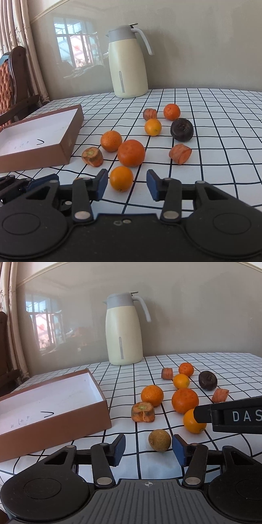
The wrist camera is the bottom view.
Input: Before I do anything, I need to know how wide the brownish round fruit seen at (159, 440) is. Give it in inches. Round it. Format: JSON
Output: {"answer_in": 1}
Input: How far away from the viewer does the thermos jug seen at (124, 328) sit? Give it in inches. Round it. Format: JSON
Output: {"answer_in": 18}
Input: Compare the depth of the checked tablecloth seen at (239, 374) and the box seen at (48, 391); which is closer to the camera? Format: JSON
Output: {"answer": "box"}
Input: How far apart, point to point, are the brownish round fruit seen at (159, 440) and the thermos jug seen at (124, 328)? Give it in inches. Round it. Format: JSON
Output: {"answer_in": 17}
